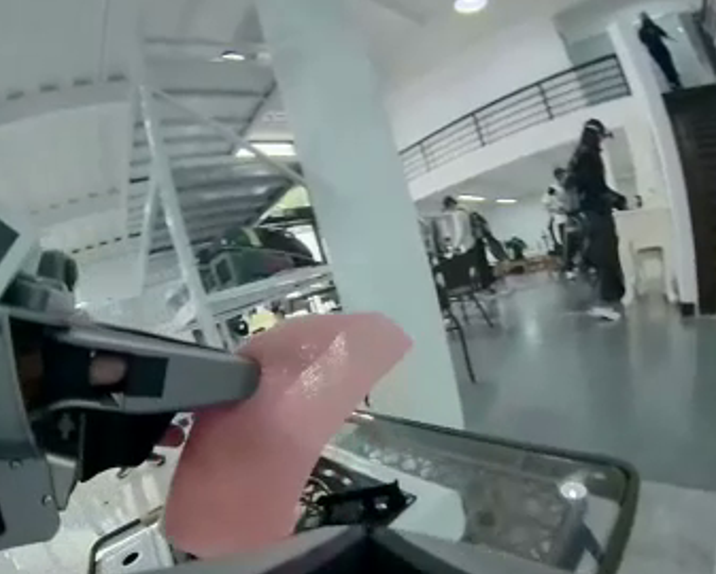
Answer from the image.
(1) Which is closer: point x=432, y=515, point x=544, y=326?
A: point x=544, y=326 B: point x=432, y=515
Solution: B
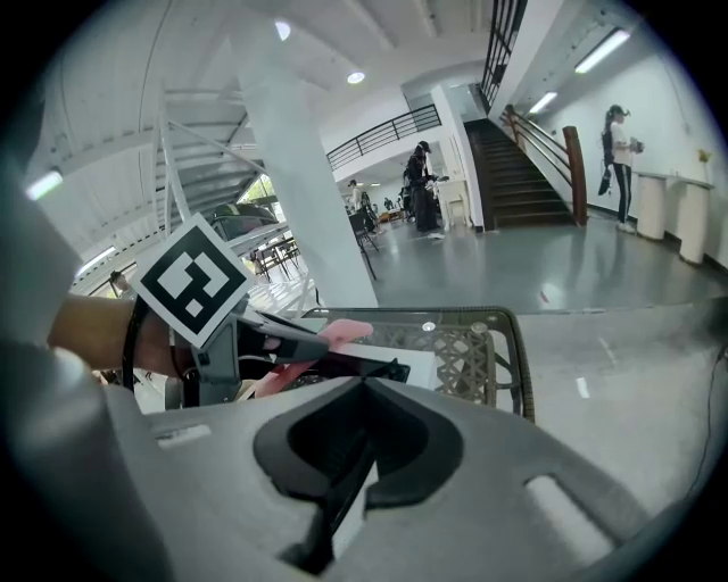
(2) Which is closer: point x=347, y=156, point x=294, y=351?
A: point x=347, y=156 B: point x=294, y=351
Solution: B
